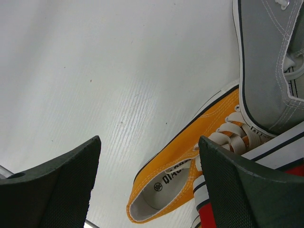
**Hey, is the orange shoe @ (190,156) within 4 centimetres of your fingertips right now? Yes or no?**
No

**How far ahead of the fingertips is the grey shoe @ (266,57), measured along the gripper's pointing direction? Roughly is fine. Write numbers in words.**
Six centimetres

**Compute the lateral displacement of the grey shoe @ (266,57) from the center of the fingertips. Roughly is fine. Write numbers in words.**
Right by eleven centimetres

